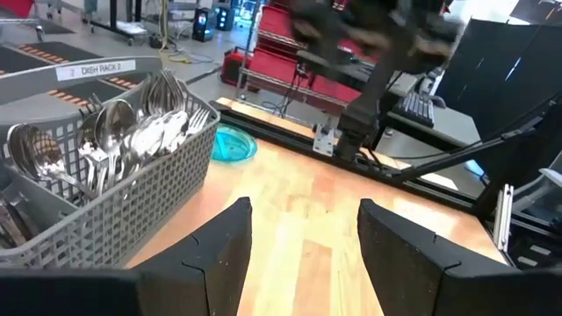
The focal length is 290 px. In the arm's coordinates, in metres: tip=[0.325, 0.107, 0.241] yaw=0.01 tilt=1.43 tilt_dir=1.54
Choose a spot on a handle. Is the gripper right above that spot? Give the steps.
Handle: pixel (44, 79)
Spot straight below the gripper: below the picture
Offset right in the picture: about -0.216 m
Offset up in the picture: about 0.162 m
Picture right, in the arm's axes = (cos(yaw), sin(yaw)) = (cos(0.01), sin(0.01)) = (1.000, 0.010)
Picture up, in the arm's axes = (-sin(yaw), cos(yaw)) = (-0.010, 1.000)
Move = offset right * picture right + offset up * picture up = -0.216 * (1.000, 0.010) + 0.162 * (-0.010, 1.000) = (-0.218, 0.160) m
Goal = tip + move = (0.325, 0.107) + (-0.218, 0.160) = (0.107, 0.267) m
Distance to move = sqrt((-0.218)^2 + 0.160^2) = 0.270 m
Lined up (within 0.02 m)? 0.270 >= 0.02, so no
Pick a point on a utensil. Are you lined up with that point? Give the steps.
Utensil: pixel (46, 157)
Spot straight below the gripper: below the picture
Offset right in the picture: about -0.200 m
Offset up in the picture: about 0.131 m
Picture right, in the arm's axes = (cos(yaw), sin(yaw)) = (cos(0.01), sin(0.01)) = (1.000, 0.010)
Picture up, in the arm's axes = (-sin(yaw), cos(yaw)) = (-0.010, 1.000)
Move = offset right * picture right + offset up * picture up = -0.200 * (1.000, 0.010) + 0.131 * (-0.010, 1.000) = (-0.201, 0.129) m
Goal = tip + move = (0.325, 0.107) + (-0.201, 0.129) = (0.124, 0.236) m
Distance to move = sqrt((-0.201)^2 + 0.129^2) = 0.239 m
Lined up (within 0.02 m)? 0.239 >= 0.02, so no
